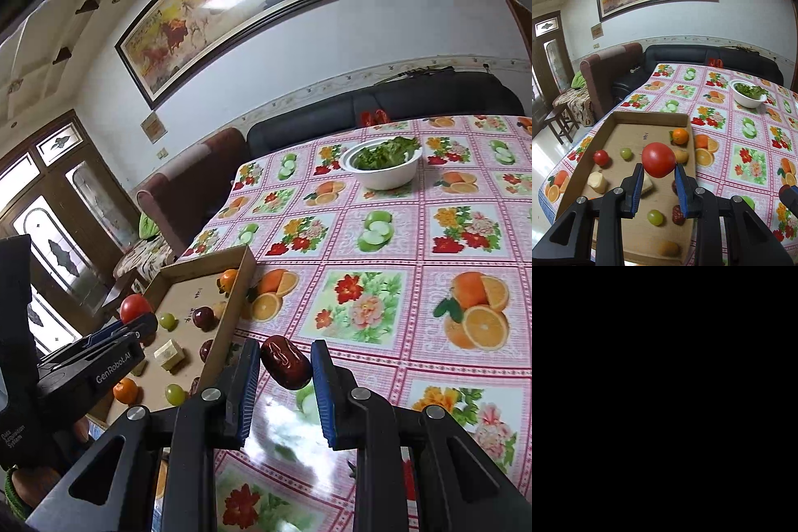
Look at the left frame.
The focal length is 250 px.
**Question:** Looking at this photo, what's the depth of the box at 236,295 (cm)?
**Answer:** 31

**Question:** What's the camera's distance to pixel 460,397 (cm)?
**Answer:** 12

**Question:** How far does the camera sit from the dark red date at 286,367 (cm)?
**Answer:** 11

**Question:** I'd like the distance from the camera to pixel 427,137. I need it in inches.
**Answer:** 15

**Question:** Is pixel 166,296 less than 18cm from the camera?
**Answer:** no

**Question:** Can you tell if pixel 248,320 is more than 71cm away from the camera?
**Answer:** no

